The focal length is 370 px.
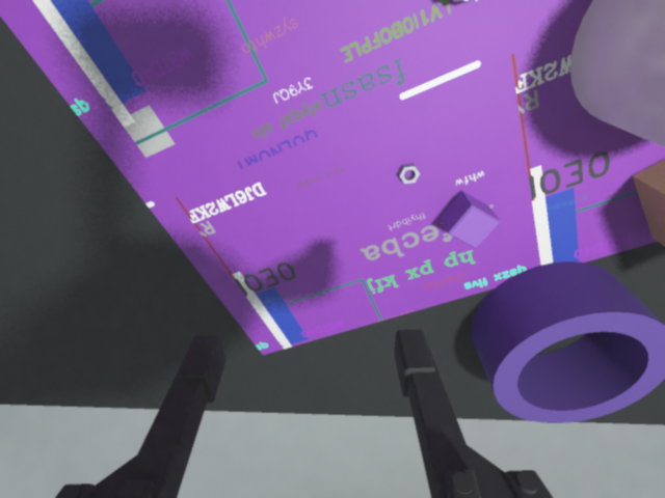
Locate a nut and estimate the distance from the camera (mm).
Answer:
(413,176), 207 mm

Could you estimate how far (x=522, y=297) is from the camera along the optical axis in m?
0.231

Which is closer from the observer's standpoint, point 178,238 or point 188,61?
point 188,61

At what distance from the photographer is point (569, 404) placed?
25.3 centimetres

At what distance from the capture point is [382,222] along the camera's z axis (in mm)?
227

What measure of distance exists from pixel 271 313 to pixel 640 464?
2771mm

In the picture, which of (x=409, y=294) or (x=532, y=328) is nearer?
(x=532, y=328)

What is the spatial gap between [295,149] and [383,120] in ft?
0.164

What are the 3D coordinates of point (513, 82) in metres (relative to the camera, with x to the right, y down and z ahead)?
(0.090, -0.083, 0.182)

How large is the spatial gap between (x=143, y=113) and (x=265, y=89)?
2.61 inches

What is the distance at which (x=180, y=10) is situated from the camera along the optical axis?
16.8cm

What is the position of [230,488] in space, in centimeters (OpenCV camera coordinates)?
(-64.0, 149.7, 229.3)

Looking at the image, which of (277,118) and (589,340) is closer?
(277,118)

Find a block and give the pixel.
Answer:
[469,220]

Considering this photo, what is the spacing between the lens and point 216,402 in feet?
1.088

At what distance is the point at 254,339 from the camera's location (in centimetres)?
28.6

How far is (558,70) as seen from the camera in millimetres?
178

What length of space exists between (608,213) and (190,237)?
0.257 metres

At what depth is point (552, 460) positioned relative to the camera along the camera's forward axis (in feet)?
6.721
